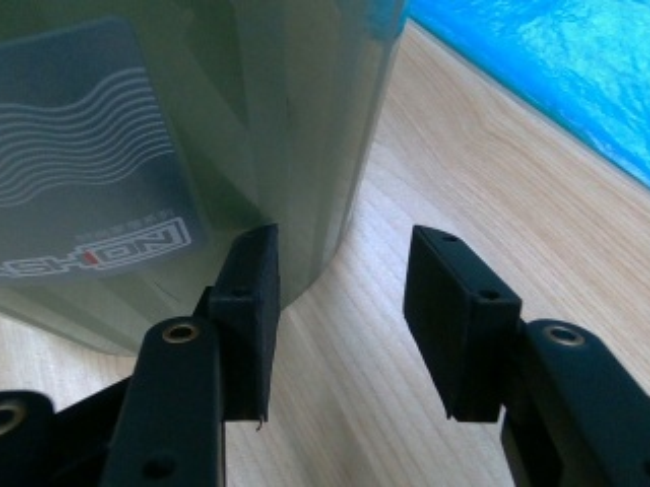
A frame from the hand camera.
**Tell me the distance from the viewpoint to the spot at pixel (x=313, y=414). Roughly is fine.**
Estimated at 148 mm.

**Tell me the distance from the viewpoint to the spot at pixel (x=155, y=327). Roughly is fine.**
Estimated at 69 mm.

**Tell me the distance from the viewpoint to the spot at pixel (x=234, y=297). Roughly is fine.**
Estimated at 73 mm.

